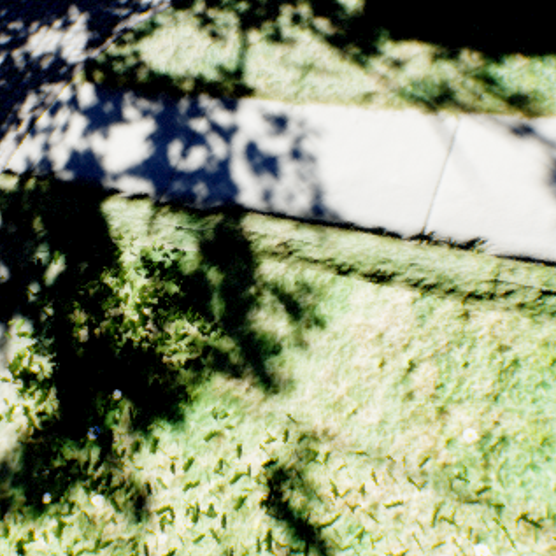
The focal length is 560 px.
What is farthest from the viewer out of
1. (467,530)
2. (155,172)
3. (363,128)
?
(155,172)

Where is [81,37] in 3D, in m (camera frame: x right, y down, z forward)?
(-2.45, -3.00, 6.50)

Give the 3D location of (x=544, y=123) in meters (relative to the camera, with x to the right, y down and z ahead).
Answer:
(1.86, -1.12, 4.23)

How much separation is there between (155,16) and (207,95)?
1709mm

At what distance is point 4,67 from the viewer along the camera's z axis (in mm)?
6620

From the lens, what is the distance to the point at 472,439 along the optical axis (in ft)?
11.2

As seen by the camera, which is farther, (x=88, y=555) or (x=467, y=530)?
(x=88, y=555)

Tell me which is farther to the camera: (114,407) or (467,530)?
(114,407)

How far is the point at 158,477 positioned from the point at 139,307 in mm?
1296

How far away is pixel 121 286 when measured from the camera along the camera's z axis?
455 centimetres

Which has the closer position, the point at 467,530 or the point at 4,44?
the point at 467,530

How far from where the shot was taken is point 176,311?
14.1 feet

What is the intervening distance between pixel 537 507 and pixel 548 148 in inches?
91.6

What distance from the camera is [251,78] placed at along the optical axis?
5.24 metres

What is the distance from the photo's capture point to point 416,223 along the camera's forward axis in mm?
4098

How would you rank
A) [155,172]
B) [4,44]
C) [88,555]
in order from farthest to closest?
1. [4,44]
2. [155,172]
3. [88,555]

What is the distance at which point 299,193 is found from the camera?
176 inches

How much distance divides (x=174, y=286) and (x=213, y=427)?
118 cm

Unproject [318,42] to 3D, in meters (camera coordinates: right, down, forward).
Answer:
(0.36, -2.23, 5.23)

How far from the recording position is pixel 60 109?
229 inches

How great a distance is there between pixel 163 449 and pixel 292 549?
1.05 meters

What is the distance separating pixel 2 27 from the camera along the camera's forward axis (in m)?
7.18

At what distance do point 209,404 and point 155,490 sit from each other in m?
0.65
